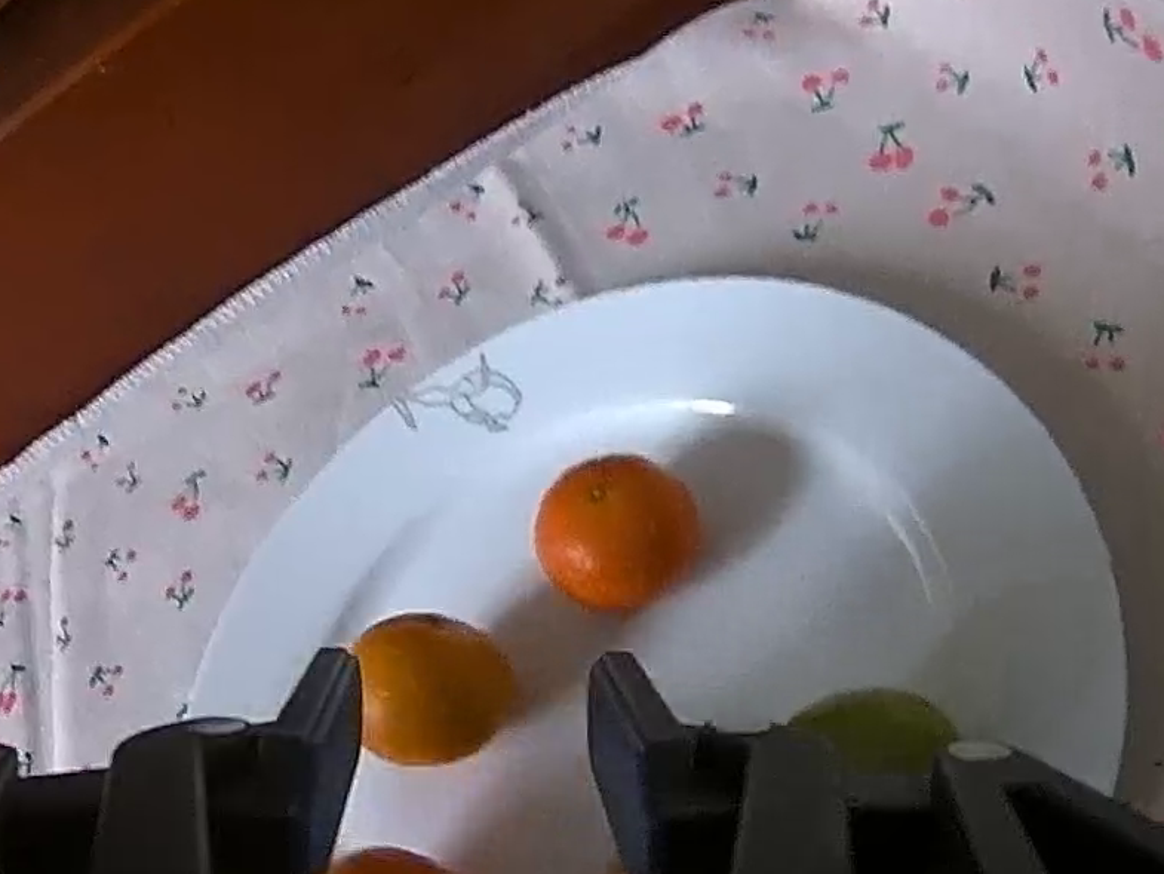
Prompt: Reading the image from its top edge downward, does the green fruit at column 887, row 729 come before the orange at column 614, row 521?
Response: no

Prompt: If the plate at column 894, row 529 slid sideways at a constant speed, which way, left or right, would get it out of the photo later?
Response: left

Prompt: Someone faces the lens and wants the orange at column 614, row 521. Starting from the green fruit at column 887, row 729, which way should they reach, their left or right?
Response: right

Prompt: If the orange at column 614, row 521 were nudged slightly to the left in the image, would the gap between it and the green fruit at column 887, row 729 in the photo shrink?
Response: no

